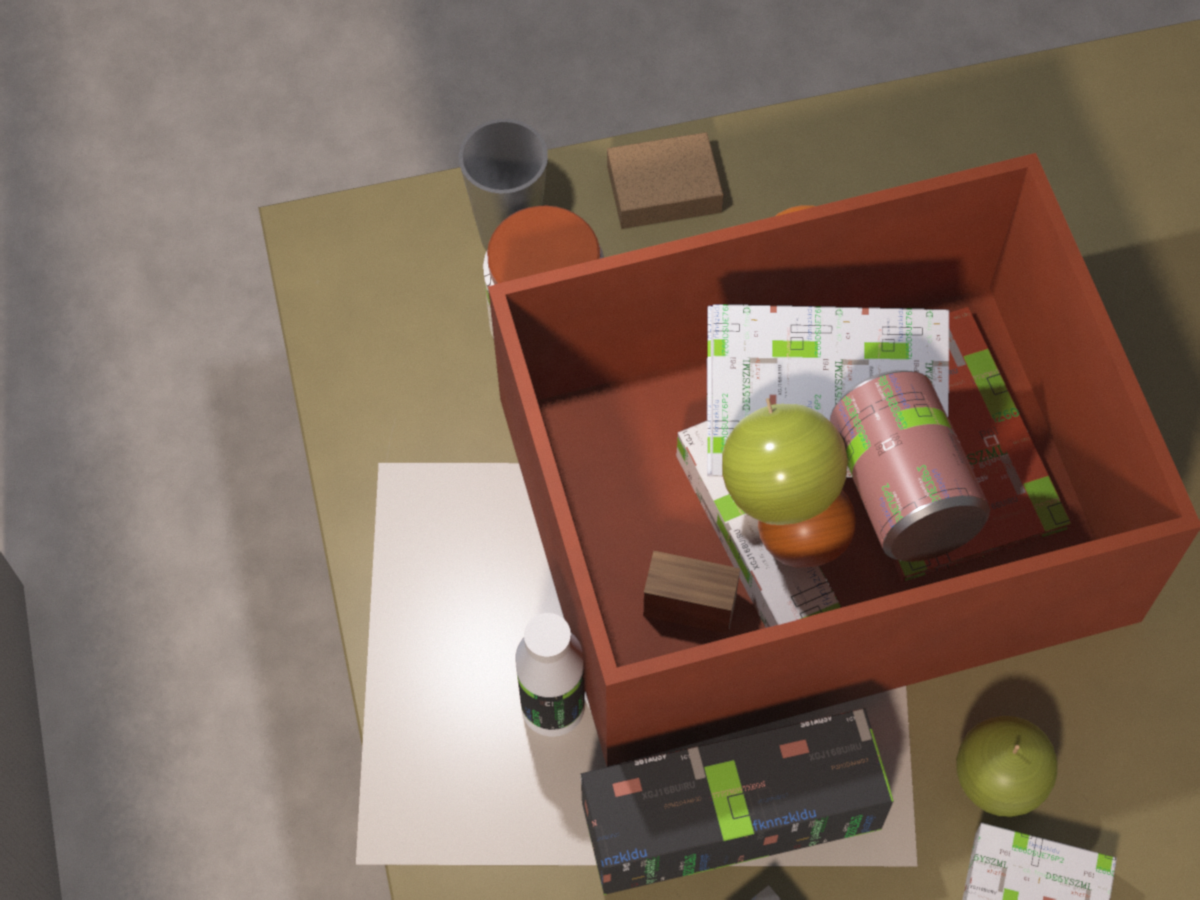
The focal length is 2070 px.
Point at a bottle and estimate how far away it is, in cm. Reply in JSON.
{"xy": [550, 676], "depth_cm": 135.6}
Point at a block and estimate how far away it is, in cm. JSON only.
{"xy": [690, 592], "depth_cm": 144.8}
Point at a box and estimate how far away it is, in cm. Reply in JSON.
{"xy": [735, 800], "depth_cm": 136.0}
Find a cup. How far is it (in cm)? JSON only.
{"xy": [502, 167], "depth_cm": 159.3}
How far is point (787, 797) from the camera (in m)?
1.361
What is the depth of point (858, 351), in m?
1.432
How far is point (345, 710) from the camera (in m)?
2.121
